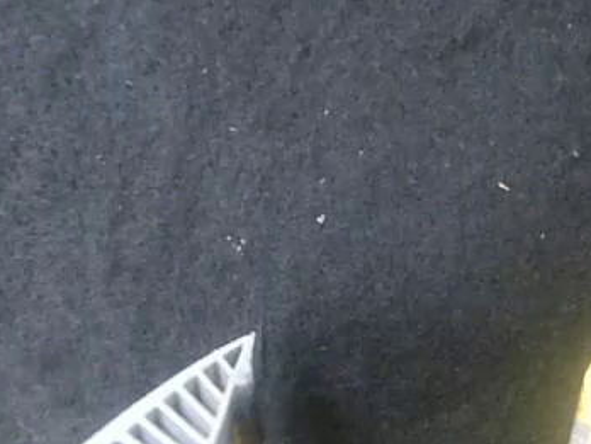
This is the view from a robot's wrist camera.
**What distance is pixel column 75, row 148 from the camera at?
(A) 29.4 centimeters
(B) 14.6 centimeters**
(B) 14.6 centimeters

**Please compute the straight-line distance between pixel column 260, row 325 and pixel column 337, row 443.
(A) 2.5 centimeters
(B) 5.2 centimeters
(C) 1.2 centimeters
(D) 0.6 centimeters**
(A) 2.5 centimeters

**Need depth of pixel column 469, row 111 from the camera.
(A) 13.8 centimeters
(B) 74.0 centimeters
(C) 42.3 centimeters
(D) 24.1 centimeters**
(A) 13.8 centimeters

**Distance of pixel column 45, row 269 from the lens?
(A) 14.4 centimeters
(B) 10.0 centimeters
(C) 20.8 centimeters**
(A) 14.4 centimeters

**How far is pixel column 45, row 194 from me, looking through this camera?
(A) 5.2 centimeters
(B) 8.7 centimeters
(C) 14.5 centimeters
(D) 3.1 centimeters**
(C) 14.5 centimeters

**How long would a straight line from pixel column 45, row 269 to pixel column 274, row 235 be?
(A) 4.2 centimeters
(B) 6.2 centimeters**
(A) 4.2 centimeters

